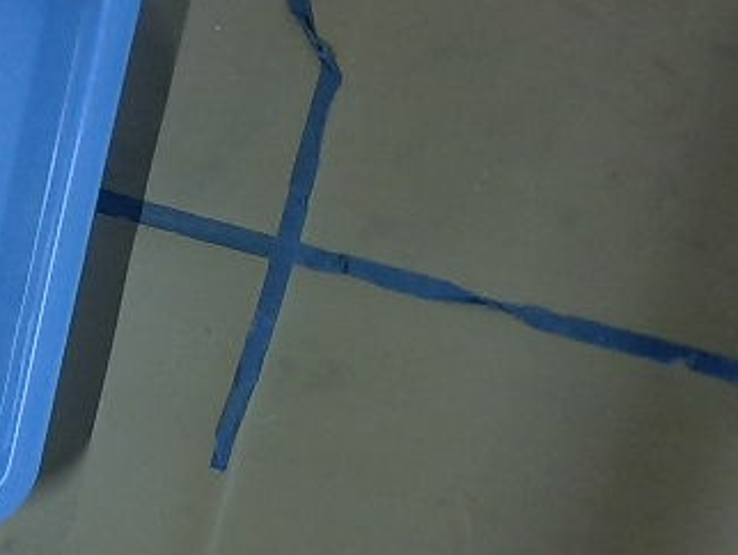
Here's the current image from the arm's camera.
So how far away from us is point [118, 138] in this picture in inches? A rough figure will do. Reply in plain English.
The distance between the camera and point [118, 138] comes out to 17 inches.
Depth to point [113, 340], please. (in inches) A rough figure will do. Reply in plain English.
The estimated depth of point [113, 340] from the camera is 18 inches.
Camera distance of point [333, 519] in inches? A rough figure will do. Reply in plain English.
The distance from the camera to point [333, 519] is 18 inches.
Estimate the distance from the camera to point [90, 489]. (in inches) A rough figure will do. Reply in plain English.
Looking through the camera, point [90, 489] is about 18 inches away.
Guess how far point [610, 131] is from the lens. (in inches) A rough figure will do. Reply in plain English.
The depth at point [610, 131] is 18 inches.
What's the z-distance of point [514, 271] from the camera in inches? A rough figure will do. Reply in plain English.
Point [514, 271] sits 18 inches from the camera.
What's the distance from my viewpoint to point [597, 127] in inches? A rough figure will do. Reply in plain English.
The range from the camera to point [597, 127] is 18 inches.
